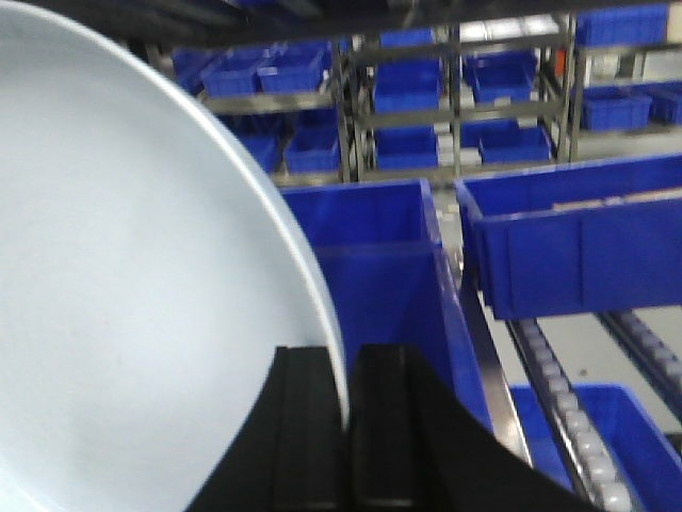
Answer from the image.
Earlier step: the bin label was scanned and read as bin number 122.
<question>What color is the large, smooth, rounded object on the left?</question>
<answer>White</answer>
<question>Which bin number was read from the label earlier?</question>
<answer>Bin number 122</answer>
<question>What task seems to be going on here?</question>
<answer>Handling an item near storage bins</answer>
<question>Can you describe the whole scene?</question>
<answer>A large, pale object with a curved edge fills the left side of the view, next to dark gripper parts at the bottom. Behind it, many blue bins sit on metal racks, and tracks with rollers run along the lower right.</answer>
<question>Give me the difference in range between the point at <17, 155> and the point at <283, 470>, the first being farther. In metres, please.</question>
<answer>by 0.084 meters</answer>
<question>The point at <126, 395> from the plate seen at <128, 300>, distance? In metres, please.</question>
<answer>They're about 0.031 meters apart.</answer>
